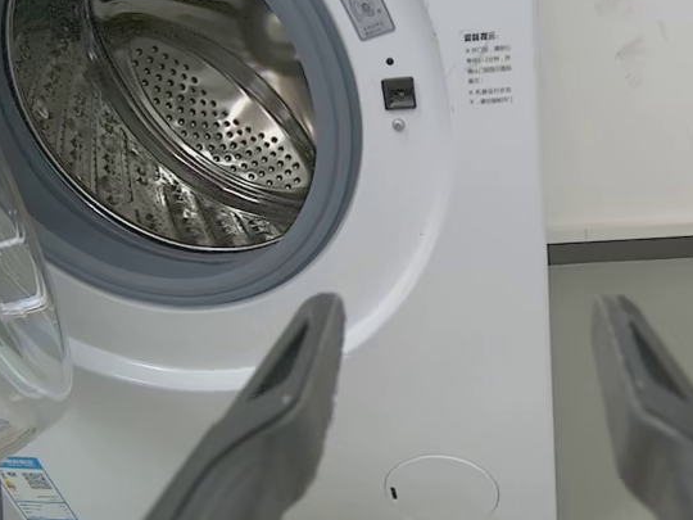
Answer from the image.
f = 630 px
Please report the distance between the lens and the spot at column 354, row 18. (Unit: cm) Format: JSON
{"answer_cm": 43.5}
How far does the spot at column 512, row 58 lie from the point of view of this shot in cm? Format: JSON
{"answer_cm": 40.1}
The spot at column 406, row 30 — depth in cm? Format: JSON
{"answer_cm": 42.7}
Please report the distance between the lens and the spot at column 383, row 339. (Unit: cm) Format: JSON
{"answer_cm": 54.0}
